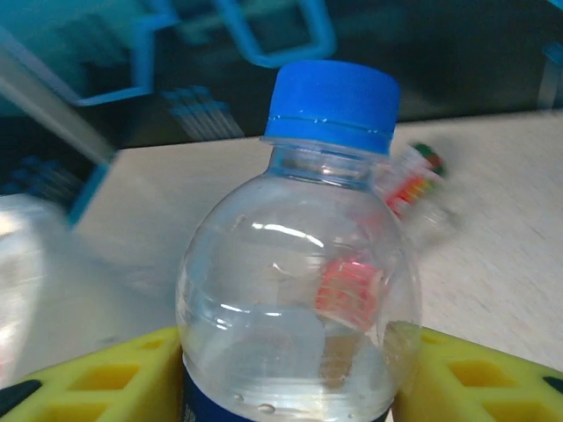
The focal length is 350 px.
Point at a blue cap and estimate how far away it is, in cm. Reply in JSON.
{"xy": [340, 103], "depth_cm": 7.3}
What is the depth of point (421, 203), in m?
0.46
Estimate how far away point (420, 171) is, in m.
0.42
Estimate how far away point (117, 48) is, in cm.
58.9
